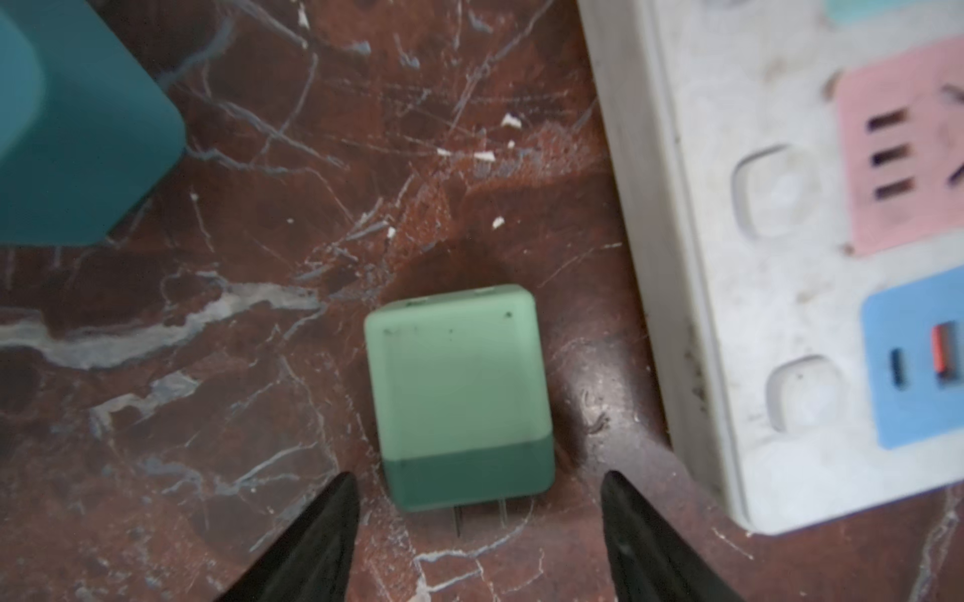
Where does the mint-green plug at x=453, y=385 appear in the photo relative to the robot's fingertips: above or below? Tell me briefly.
In the photo, the mint-green plug at x=453, y=385 is above the robot's fingertips.

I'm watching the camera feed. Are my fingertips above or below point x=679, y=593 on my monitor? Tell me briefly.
In the photo, the fingertips are above point x=679, y=593.

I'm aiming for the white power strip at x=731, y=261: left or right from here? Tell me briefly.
For alignment with the white power strip at x=731, y=261, the direction of travel is right.

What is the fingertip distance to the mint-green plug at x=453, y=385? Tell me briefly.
The distance from the fingertips to the mint-green plug at x=453, y=385 is 0.035 meters.

